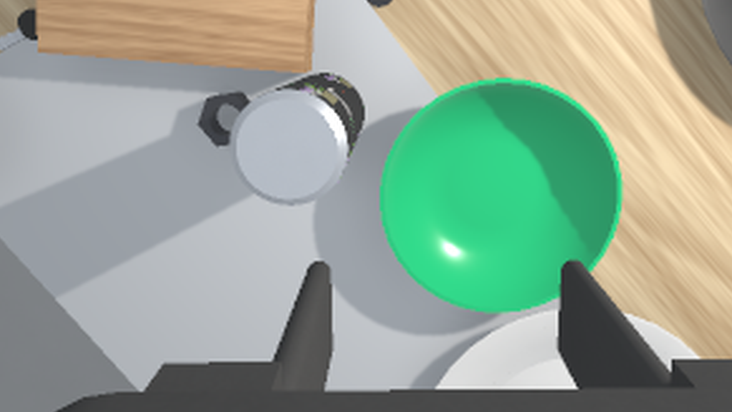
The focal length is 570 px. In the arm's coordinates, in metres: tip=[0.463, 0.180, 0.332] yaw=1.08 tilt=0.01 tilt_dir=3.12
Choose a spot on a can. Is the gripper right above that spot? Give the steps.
Can: at (298, 139)
Going straight down, the gripper lands at: (414, 130)
Offset right in the picture ≈ -0.055 m
Offset up in the picture ≈ 0.014 m
Picture right, in the arm's axes = (cos(yaw), sin(yaw)) = (cos(1.08), sin(1.08)) = (0.471, 0.882)
Picture up, in the arm's axes = (-sin(yaw), cos(yaw)) = (-0.882, 0.471)
Move = offset right * picture right + offset up * picture up = -0.055 * (0.471, 0.882) + 0.014 * (-0.882, 0.471) = (-0.038, -0.042) m
Goal = tip + move = (0.463, 0.180) + (-0.038, -0.042) = (0.425, 0.138) m
Distance to move = sqrt((-0.038)^2 + (-0.042)^2) = 0.057 m
Lined up (within 0.02 m)? 0.057 >= 0.02, so no
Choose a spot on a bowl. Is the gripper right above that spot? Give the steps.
Bowl: at (499, 194)
Going straight down, the gripper lands at: (414, 130)
Offset right in the picture ≈ 0.057 m
Offset up in the picture ≈ -0.048 m
Picture right, in the arm's axes = (cos(yaw), sin(yaw)) = (cos(1.08), sin(1.08)) = (0.471, 0.882)
Picture up, in the arm's axes = (-sin(yaw), cos(yaw)) = (-0.882, 0.471)
Move = offset right * picture right + offset up * picture up = 0.057 * (0.471, 0.882) + (-0.048) * (-0.882, 0.471) = (0.069, 0.028) m
Goal = tip + move = (0.463, 0.180) + (0.069, 0.028) = (0.532, 0.208) m
Distance to move = sqrt(0.069^2 + 0.028^2) = 0.074 m
Lined up (within 0.02 m)? 0.074 >= 0.02, so no
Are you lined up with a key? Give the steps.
Key: at (21, 31)
Going straight down, the gripper lands at: (414, 130)
Offset right in the picture ≈ -0.256 m
Offset up in the picture ≈ 0.063 m
Picture right, in the arm's axes = (cos(yaw), sin(yaw)) = (cos(1.08), sin(1.08)) = (0.471, 0.882)
Picture up, in the arm's axes = (-sin(yaw), cos(yaw)) = (-0.882, 0.471)
Move = offset right * picture right + offset up * picture up = -0.256 * (0.471, 0.882) + 0.063 * (-0.882, 0.471) = (-0.176, -0.196) m
Goal = tip + move = (0.463, 0.180) + (-0.176, -0.196) = (0.287, -0.016) m
Distance to move = sqrt((-0.176)^2 + (-0.196)^2) = 0.263 m
Lined up (within 0.02 m)? 0.263 >= 0.02, so no
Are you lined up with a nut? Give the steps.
Nut: at (212, 116)
Going straight down, the gripper lands at: (414, 130)
Offset right in the picture ≈ -0.132 m
Offset up in the picture ≈ 0.008 m
Picture right, in the arm's axes = (cos(yaw), sin(yaw)) = (cos(1.08), sin(1.08)) = (0.471, 0.882)
Picture up, in the arm's axes = (-sin(yaw), cos(yaw)) = (-0.882, 0.471)
Move = offset right * picture right + offset up * picture up = -0.132 * (0.471, 0.882) + 0.008 * (-0.882, 0.471) = (-0.069, -0.113) m
Goal = tip + move = (0.463, 0.180) + (-0.069, -0.113) = (0.394, 0.067) m
Distance to move = sqrt((-0.069)^2 + (-0.113)^2) = 0.132 m
Lined up (within 0.02 m)? 0.132 >= 0.02, so no
